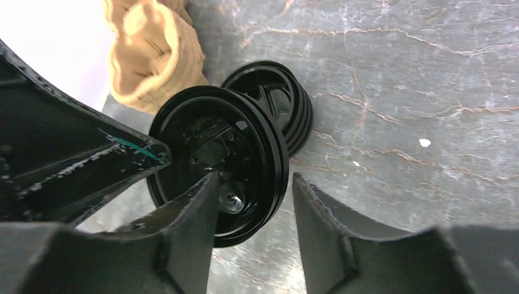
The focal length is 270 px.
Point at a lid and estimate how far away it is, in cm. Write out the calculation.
Location: (218, 131)
Endpoints: (155, 117), (279, 205)
Apparent size = √((279 - 155)² + (205 - 117)²) = 152 px
Physical size ≈ 9.2 cm
Distance from the camera = focal length · physical size / apparent size = 270 · 9.2 / 152 = 16.3 cm
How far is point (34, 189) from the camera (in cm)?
10.6
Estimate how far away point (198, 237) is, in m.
0.10
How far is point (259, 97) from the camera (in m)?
0.25
